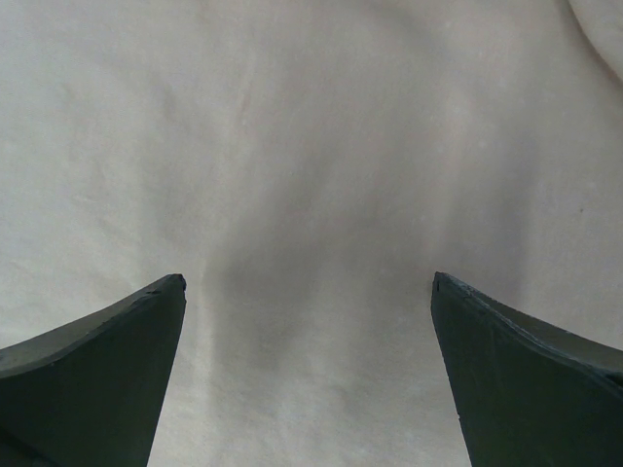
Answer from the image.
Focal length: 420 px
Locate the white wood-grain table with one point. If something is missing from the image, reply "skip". skip
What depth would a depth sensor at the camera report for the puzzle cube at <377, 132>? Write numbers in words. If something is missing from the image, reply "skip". skip
